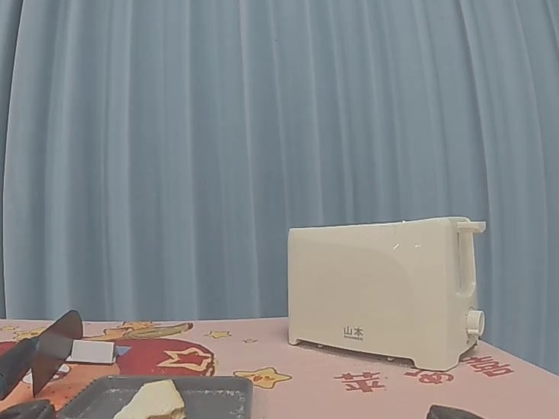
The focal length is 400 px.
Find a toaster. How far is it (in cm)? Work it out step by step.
Location: (393, 290)
Opposite edges: (386, 223), (386, 356)
Span in pixels = 356 - 223 = 133 px
Physical span ~ 14.8 cm
Depth = focal length * physical span / span in pixels = 400 * 14.8 / 133 = 44.5 cm
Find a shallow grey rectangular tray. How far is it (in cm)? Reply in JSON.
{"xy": [216, 404], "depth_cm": 33.4}
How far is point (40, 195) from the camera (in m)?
1.24
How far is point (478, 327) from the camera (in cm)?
39.7
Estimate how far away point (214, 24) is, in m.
1.23
